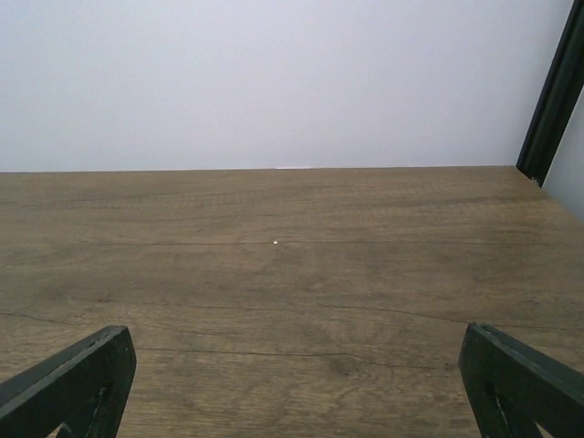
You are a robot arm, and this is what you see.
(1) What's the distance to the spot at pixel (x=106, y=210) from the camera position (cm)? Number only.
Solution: 39.9
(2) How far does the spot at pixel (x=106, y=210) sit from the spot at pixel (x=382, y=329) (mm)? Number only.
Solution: 323
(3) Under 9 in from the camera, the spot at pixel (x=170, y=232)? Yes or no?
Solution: No.
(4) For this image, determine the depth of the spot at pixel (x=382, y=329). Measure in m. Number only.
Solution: 0.247
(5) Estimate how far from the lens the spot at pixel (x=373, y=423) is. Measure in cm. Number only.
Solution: 19.3
